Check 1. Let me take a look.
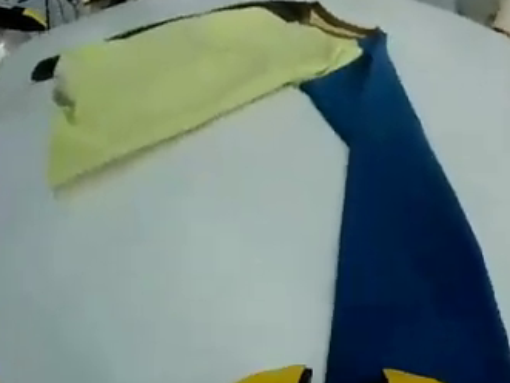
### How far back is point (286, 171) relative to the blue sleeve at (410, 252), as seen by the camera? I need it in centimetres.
~5.2 centimetres

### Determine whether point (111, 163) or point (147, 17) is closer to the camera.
Point (111, 163)

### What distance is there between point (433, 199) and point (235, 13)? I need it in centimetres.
~40.7 centimetres

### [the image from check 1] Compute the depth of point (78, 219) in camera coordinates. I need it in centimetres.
~18.6 centimetres

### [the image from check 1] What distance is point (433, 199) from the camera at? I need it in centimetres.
~18.0 centimetres

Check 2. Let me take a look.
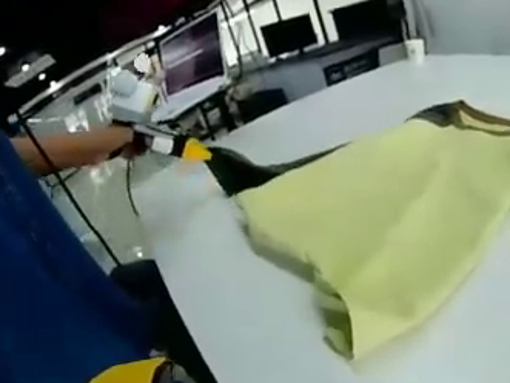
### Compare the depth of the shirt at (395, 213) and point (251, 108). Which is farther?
Point (251, 108)

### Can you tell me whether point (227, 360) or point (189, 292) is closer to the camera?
Point (227, 360)

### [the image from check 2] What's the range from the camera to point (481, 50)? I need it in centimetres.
~202.9 centimetres

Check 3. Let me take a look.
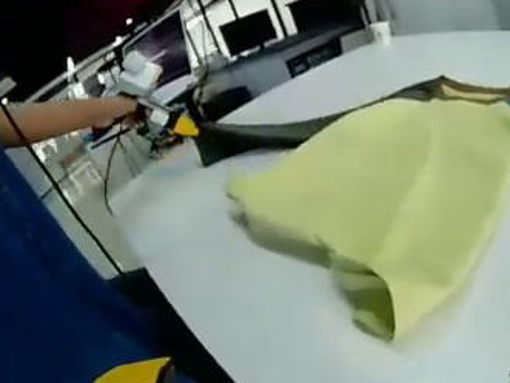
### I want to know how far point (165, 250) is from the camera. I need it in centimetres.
~41.7 centimetres

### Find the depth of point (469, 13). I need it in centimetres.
~192.9 centimetres

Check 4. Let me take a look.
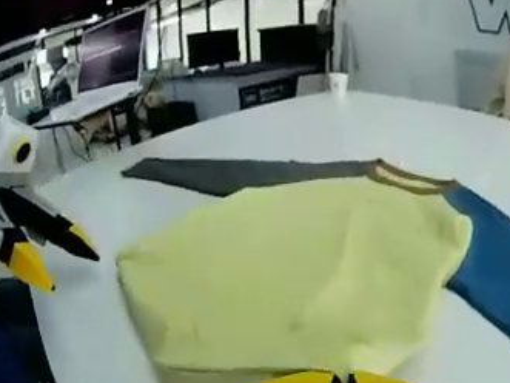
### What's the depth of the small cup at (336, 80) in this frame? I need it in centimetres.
~114.5 centimetres

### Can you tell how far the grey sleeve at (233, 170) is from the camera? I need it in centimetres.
~54.7 centimetres

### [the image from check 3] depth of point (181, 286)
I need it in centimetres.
~33.7 centimetres

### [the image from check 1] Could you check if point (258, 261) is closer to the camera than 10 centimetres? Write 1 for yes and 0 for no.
0

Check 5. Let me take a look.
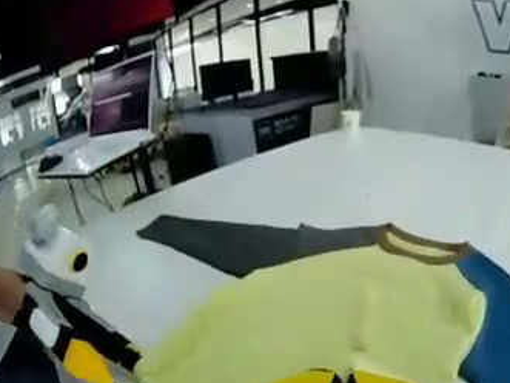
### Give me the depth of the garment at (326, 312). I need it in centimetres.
~33.7 centimetres

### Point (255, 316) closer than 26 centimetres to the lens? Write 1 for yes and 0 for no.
0

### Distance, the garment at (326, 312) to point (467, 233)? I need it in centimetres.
~27.9 centimetres

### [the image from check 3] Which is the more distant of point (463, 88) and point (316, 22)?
Point (316, 22)

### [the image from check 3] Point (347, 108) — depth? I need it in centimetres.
~57.4 centimetres

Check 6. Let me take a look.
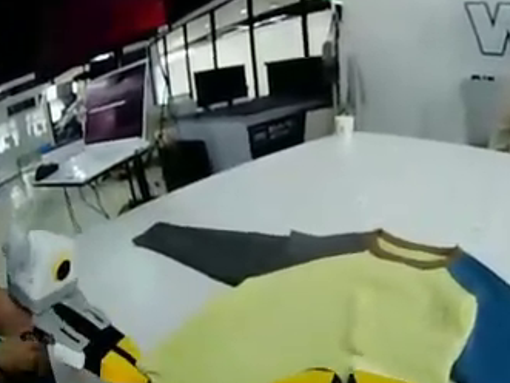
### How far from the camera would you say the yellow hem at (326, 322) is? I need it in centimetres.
~33.2 centimetres

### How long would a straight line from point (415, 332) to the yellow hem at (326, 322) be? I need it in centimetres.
~9.8 centimetres

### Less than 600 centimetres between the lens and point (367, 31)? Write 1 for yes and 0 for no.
1

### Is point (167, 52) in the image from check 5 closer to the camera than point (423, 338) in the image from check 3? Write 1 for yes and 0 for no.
0

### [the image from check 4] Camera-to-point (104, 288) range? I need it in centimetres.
~31.7 centimetres

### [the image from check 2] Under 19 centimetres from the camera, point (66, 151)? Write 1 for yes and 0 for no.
0

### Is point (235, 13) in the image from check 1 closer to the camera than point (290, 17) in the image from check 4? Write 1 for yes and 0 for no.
1

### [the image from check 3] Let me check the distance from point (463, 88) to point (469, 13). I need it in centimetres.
~238.2 centimetres

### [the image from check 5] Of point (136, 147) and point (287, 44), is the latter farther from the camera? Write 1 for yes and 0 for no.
1

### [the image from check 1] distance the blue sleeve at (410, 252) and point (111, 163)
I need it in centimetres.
~20.8 centimetres

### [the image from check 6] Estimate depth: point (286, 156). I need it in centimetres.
~103.1 centimetres

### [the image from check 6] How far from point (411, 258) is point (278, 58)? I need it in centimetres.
~397.0 centimetres

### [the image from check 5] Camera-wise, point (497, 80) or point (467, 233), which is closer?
Point (467, 233)

